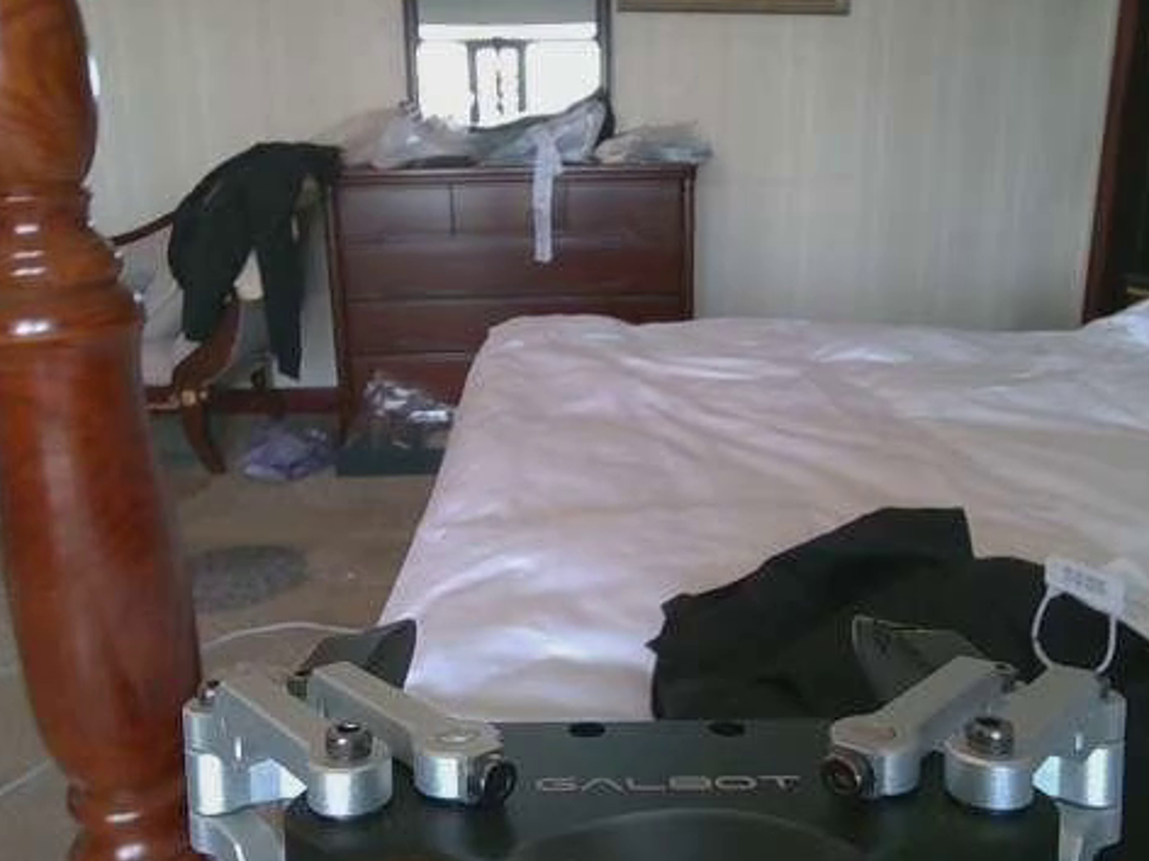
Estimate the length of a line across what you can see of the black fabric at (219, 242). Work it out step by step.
Physical size ~ 39.9 cm
Opposite edges: (171, 233), (302, 259)
Apparent size = sqrt((302 - 171)**2 + (259 - 233)**2) = 134 px
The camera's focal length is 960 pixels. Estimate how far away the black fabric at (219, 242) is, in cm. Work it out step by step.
Depth = focal length * physical size / apparent size = 960 * 39.9 / 134 = 285.9 cm
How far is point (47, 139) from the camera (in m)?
0.480
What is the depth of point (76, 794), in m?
0.574
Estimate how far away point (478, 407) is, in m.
1.159
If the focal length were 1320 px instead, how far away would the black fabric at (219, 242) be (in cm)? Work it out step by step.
Depth = focal length * physical size / apparent size = 1320 * 39.9 / 134 = 393.0 cm
